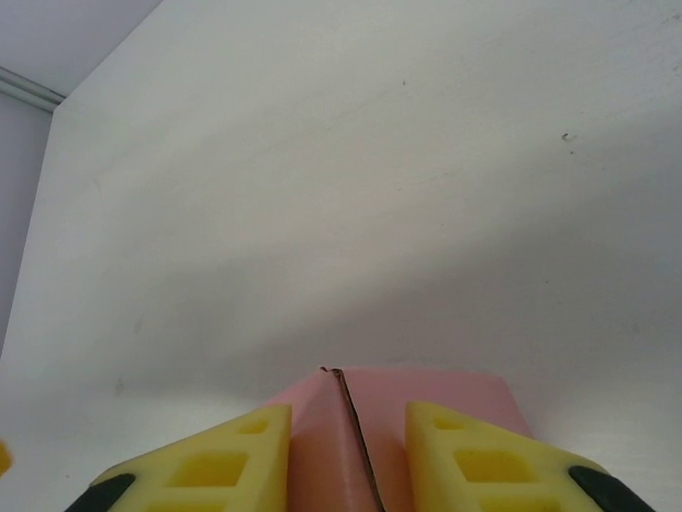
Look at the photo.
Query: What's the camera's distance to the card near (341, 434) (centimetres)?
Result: About 8.8 centimeters.
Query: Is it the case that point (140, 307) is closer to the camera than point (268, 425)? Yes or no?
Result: No.
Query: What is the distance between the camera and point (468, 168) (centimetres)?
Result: About 19.5 centimeters.
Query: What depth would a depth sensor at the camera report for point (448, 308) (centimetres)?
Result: About 18.6 centimeters.
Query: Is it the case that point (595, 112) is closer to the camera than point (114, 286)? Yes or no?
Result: Yes.
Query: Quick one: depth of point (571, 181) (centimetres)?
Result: About 16.5 centimeters.
